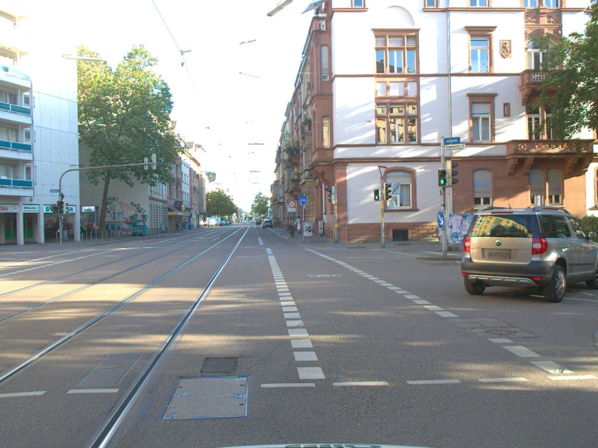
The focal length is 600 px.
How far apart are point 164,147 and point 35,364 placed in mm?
56974

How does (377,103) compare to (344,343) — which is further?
(377,103)

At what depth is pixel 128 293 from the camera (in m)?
13.2

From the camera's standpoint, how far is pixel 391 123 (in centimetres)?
4235

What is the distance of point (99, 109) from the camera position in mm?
59725

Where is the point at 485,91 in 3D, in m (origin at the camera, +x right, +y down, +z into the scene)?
(11.47, -7.78, 37.00)

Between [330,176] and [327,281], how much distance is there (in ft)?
79.9

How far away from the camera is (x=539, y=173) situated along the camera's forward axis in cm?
3748

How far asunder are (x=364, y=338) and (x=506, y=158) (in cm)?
3213

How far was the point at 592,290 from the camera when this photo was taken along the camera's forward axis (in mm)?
12395

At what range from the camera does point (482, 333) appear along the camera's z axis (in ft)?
25.7

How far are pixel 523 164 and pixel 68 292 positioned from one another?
3031 cm

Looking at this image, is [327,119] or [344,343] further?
[327,119]

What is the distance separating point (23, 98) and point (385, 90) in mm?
30299

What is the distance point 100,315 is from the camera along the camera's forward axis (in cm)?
1024

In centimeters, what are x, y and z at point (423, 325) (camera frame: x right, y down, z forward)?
(176, 137, 849)

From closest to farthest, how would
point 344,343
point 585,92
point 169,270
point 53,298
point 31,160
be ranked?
1. point 344,343
2. point 53,298
3. point 169,270
4. point 585,92
5. point 31,160

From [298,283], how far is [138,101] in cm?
5334

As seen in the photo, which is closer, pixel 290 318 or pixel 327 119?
pixel 290 318

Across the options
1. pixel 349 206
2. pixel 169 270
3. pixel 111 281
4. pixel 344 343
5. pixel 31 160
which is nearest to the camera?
pixel 344 343

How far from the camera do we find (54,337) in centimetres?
827

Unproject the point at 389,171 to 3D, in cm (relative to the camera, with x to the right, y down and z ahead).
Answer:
(554, -309, 3690)

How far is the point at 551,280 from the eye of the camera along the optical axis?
10.6 meters
